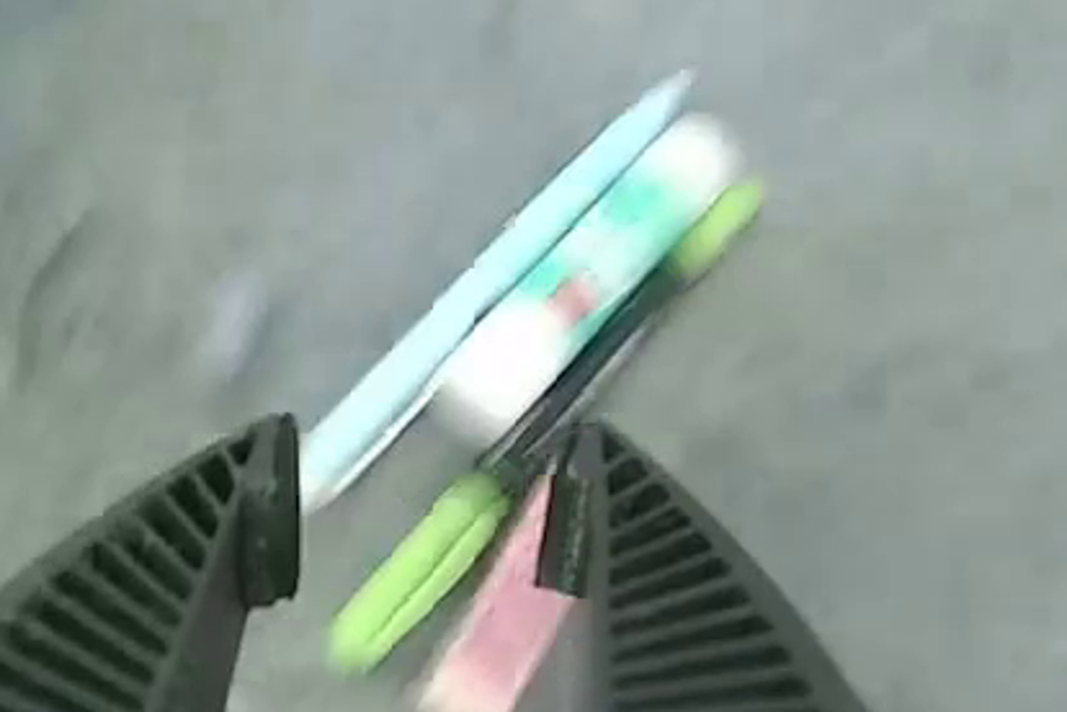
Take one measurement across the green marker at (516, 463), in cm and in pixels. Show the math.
True span ≈ 14.3 cm
Endpoints: (337, 667), (759, 187)
Span in pixels = √((759 - 337)² + (667 - 187)²) = 639 px
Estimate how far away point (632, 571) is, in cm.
10.9
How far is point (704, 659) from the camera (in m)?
0.094
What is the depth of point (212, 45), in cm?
26.9
